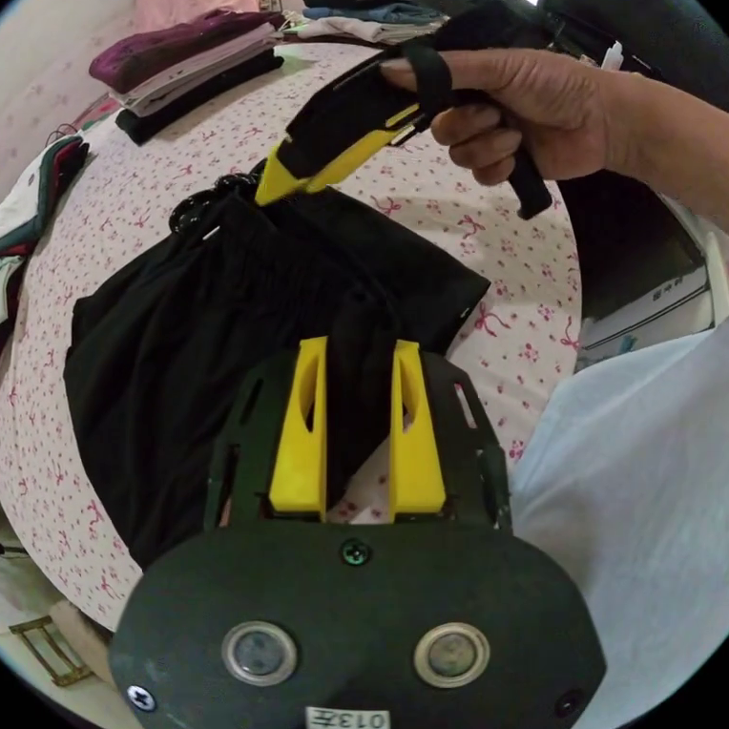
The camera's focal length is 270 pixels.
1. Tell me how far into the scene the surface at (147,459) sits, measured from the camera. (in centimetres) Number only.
18.9
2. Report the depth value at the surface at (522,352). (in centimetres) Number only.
23.2
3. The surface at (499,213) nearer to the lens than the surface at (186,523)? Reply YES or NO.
NO
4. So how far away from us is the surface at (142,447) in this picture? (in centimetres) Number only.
18.9
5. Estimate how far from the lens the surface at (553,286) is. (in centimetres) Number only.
24.8
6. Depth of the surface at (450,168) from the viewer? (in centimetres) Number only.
28.6
